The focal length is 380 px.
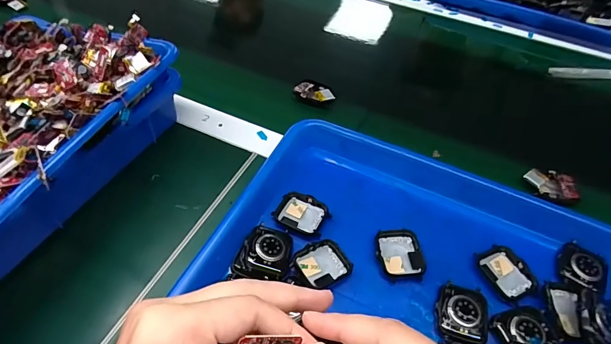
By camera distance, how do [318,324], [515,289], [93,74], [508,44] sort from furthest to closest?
1. [508,44]
2. [93,74]
3. [515,289]
4. [318,324]

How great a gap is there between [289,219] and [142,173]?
7.60 inches

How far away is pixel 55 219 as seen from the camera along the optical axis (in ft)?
1.091

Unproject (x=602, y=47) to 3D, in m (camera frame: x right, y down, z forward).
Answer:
(0.470, -0.197, 0.595)

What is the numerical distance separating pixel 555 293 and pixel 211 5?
4.961ft

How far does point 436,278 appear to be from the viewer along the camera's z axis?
0.311m

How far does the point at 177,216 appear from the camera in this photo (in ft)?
1.576

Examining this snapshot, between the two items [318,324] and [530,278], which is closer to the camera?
[318,324]

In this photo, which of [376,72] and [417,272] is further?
[376,72]

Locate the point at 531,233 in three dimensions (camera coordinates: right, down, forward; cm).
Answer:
(21.4, 5.8, 35.6)

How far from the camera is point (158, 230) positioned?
18.31 inches

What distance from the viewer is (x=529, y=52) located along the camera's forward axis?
2.134 feet

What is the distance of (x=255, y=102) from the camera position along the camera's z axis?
1.090 m

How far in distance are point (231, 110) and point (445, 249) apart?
0.817 meters

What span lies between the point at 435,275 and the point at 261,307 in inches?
7.65

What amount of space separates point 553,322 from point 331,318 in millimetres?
211

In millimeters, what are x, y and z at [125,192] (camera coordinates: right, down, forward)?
(-196, 22, 410)

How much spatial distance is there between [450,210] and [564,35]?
46.4cm

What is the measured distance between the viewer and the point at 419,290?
0.305 m

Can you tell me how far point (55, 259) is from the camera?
0.360 metres

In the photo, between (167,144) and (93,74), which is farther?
(167,144)

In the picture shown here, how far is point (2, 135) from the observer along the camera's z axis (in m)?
0.316

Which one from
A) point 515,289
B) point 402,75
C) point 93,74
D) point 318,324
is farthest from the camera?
point 402,75
